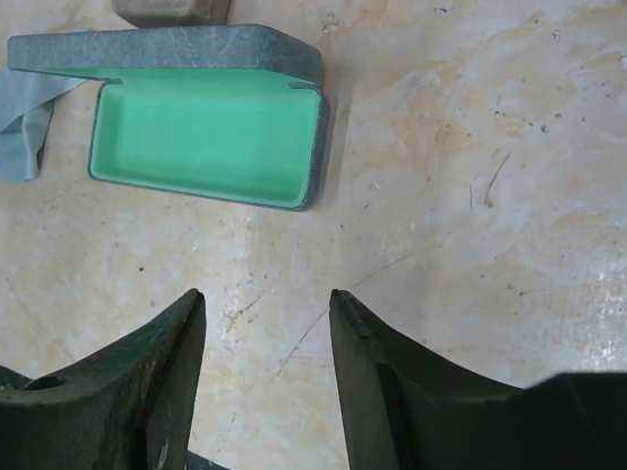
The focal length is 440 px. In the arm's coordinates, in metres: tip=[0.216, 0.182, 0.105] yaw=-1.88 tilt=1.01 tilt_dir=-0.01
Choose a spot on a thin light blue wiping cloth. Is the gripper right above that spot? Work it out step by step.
Thin light blue wiping cloth: at (15, 115)
Spot straight below the gripper: (348, 286)
Gap right in the picture ≈ -0.257 m
Gap up in the picture ≈ 0.126 m
Picture right, in the arm's axes = (cos(yaw), sin(yaw)) = (cos(-1.88), sin(-1.88)) = (-0.304, -0.953)
Picture up, in the arm's axes = (-sin(yaw), cos(yaw)) = (0.953, -0.304)
Move = gap right * picture right + gap up * picture up = -0.257 * (-0.304, -0.953) + 0.126 * (0.953, -0.304) = (0.198, 0.207) m
Goal = tip + move = (0.216, 0.182) + (0.198, 0.207) = (0.414, 0.389) m
Distance to move = sqrt(0.198^2 + 0.207^2) = 0.286 m
Lined up (within 0.02 m)? 0.286 >= 0.02, so no
